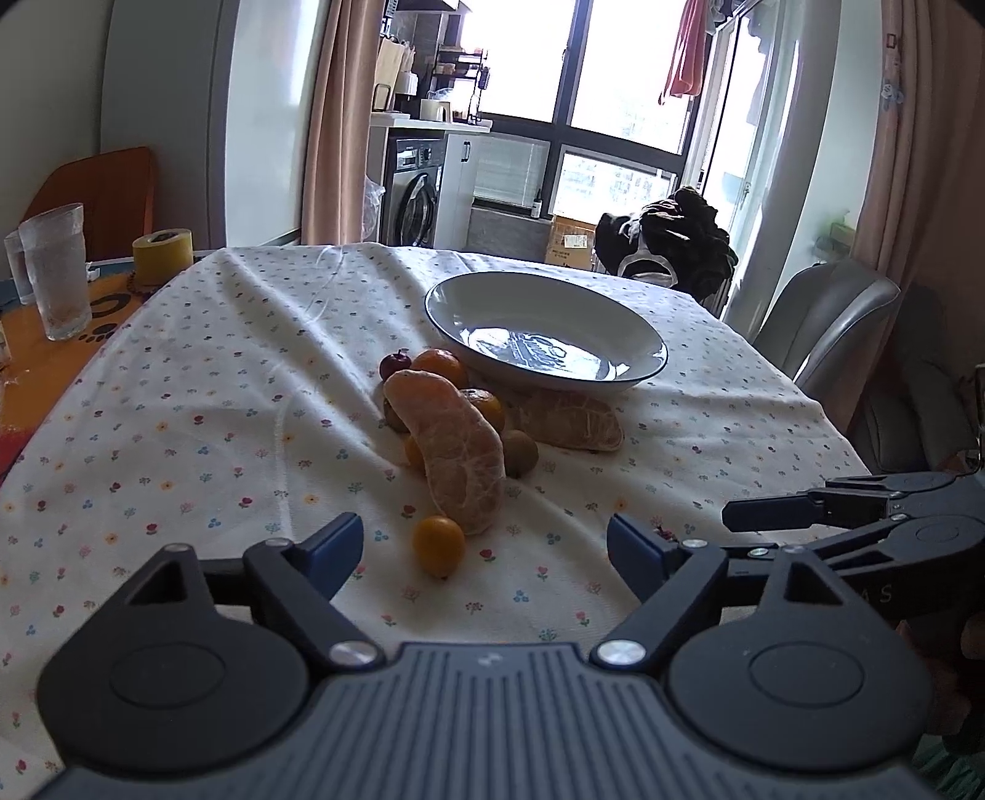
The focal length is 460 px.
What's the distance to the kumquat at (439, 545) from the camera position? ~19.9 centimeters
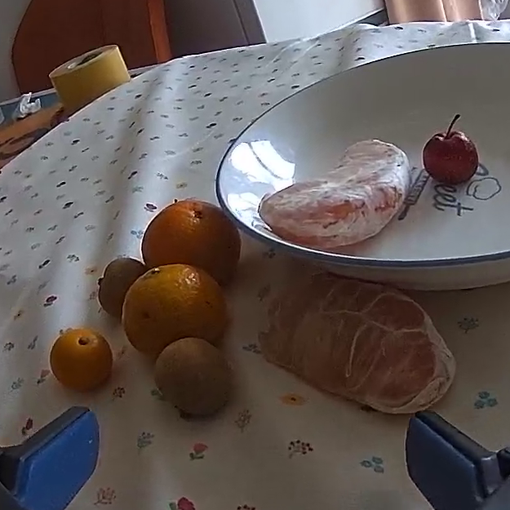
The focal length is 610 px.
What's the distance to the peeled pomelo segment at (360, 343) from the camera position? ~19.0 centimeters
